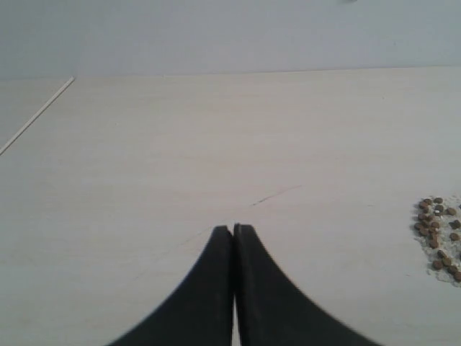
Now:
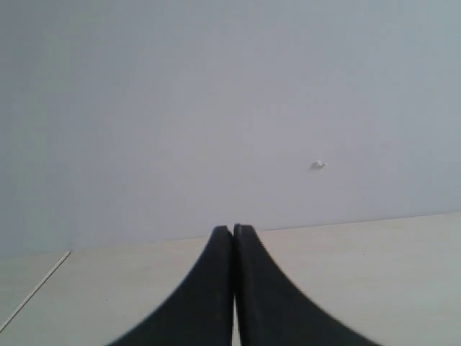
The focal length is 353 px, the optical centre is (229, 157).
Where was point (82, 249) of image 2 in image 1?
[87, 76]
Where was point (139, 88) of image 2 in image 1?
out of view
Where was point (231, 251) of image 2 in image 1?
on the gripper
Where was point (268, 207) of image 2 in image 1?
[287, 46]
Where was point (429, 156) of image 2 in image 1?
out of view
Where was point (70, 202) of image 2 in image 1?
[69, 22]
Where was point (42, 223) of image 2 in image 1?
[42, 43]
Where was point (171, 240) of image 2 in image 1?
[180, 75]
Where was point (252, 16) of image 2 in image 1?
out of view
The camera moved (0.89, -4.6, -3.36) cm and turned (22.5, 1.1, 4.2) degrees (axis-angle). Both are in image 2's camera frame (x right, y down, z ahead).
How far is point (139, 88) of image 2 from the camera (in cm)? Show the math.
Match in image 1: out of view, so can't triangulate
Depth ≈ 61.6 cm
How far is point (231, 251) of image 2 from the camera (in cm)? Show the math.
Match in image 1: it moves with the camera, so can't triangulate
Depth ≈ 9.7 cm
